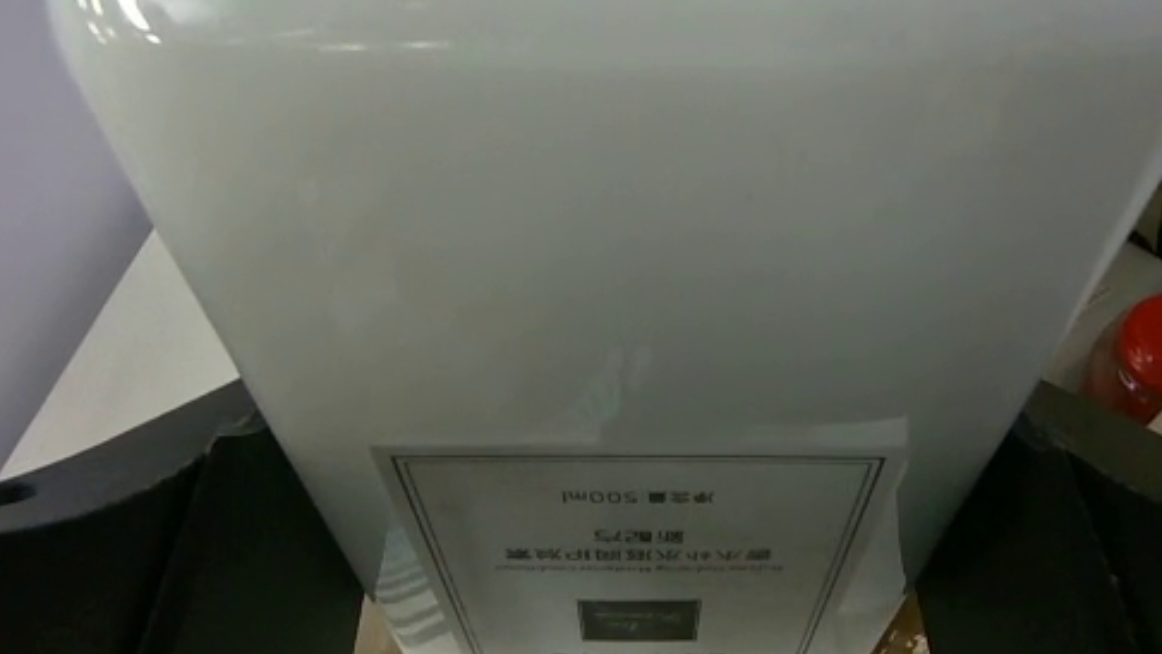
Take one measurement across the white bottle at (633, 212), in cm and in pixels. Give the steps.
Real span ≈ 6.6 cm
Opposite edges: (142, 203), (1131, 223)
Apparent span = √((1131 − 142)² + (223 − 203)²) = 989 px
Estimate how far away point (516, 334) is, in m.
0.068
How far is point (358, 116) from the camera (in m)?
0.054
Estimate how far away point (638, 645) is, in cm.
11.8
